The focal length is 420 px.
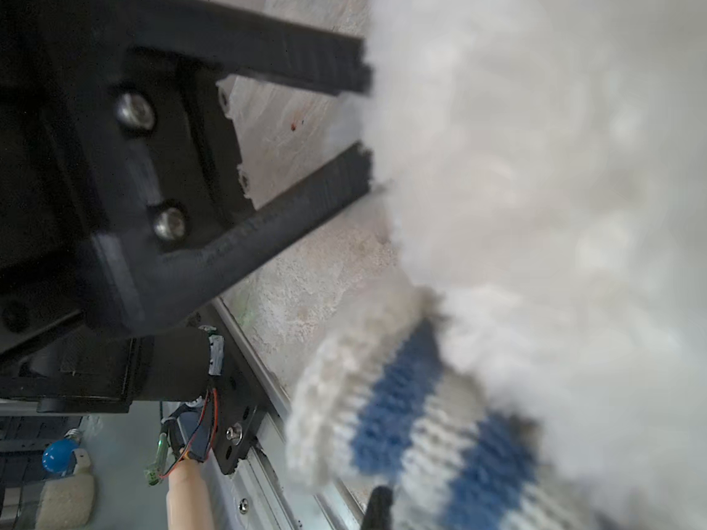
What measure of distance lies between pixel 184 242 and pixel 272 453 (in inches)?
10.33

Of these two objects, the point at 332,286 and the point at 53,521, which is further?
the point at 53,521

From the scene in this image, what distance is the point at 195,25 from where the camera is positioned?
0.261 ft

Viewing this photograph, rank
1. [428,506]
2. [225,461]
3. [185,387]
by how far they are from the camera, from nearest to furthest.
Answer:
[428,506]
[225,461]
[185,387]

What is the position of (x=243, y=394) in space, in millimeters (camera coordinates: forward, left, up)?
(344, 87, -98)

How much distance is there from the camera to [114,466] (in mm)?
548

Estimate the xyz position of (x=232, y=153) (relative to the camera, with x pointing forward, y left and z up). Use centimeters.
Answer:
(11.1, 3.1, 2.7)

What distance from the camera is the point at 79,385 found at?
0.30 m

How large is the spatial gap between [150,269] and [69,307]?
0.91 inches

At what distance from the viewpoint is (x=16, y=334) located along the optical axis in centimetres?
8.6

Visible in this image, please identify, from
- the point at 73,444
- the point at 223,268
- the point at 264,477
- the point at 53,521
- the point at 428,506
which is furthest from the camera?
the point at 73,444

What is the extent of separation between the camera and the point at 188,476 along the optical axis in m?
0.35

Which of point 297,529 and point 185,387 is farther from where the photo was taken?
point 185,387

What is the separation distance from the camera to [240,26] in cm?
8.0

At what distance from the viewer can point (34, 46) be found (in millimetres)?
77

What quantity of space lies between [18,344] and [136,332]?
0.071 feet

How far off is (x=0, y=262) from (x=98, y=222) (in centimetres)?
1.6

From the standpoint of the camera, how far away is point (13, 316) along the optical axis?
0.286 ft

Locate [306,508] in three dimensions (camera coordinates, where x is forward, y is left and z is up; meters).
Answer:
(0.272, 0.029, -0.149)

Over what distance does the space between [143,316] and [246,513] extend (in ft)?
0.92

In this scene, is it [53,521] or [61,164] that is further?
[53,521]

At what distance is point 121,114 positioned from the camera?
0.08 metres

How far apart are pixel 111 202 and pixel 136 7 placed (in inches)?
1.29
